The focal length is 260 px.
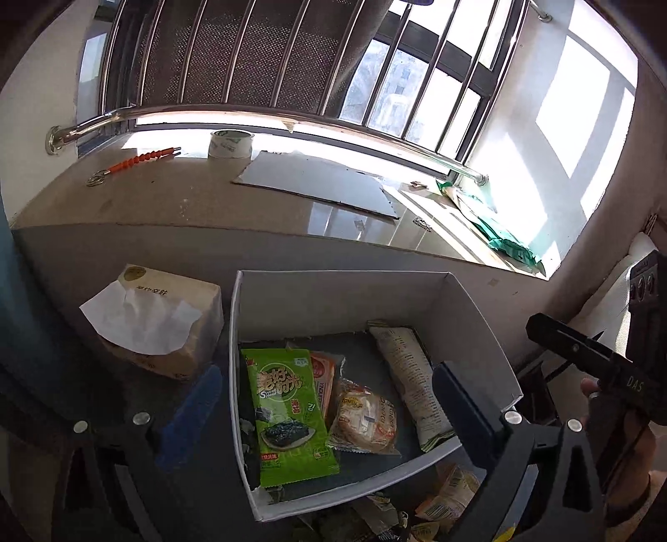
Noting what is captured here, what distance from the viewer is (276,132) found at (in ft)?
2.158

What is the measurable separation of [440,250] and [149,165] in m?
0.551

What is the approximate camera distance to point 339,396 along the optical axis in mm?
273

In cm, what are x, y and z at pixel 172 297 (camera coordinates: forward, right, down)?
(22.5, -15.8, 0.9)

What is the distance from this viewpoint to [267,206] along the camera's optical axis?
0.334m

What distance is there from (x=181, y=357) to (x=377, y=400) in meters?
0.214

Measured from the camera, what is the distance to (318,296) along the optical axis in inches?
11.13

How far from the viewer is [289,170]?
1.462 feet

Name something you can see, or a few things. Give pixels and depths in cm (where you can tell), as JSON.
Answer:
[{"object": "white open box", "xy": [342, 292], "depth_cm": 29.2}, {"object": "clear-wrapped pastry", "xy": [363, 421]}, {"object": "tissue pack", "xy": [163, 321], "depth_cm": 20.4}, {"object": "orange packet", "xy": [323, 375], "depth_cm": 29.3}, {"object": "green seaweed packet", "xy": [288, 421], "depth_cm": 22.5}, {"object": "cardboard sheet", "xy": [317, 184], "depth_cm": 43.0}]

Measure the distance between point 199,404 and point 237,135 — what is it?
20.61 inches

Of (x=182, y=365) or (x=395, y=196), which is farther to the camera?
(x=395, y=196)

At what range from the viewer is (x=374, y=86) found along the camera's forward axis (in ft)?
1.693

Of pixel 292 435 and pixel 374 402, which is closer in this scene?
pixel 292 435

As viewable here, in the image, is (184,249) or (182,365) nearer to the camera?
(182,365)

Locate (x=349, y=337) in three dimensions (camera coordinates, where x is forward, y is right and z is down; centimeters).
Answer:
(35.8, 2.9, 6.8)

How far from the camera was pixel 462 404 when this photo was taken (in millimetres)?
76

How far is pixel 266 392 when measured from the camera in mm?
238

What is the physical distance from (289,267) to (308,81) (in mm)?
525
